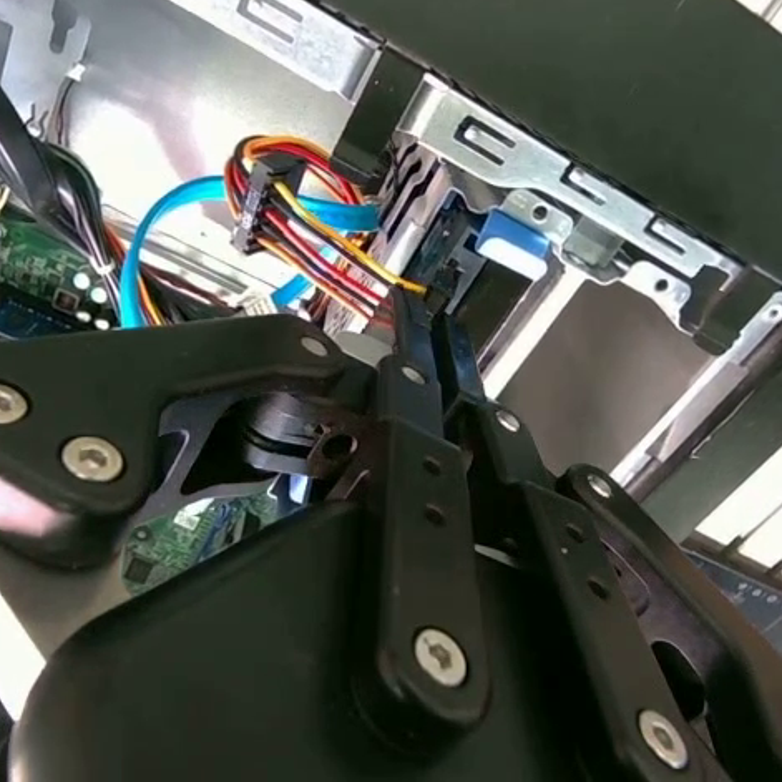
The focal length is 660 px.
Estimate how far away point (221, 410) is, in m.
0.097
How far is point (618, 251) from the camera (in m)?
0.155
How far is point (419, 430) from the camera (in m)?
0.100
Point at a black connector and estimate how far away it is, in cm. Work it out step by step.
Location: (271, 168)
Endpoints: (246, 252), (285, 155)
Apparent span = sqrt((285 - 246)^2 + (252 - 155)^2) = 105 px
Actual span: about 2.6 cm
Depth = focal length * actual span / apparent span = 660 * 2.6 / 105 = 16.3 cm
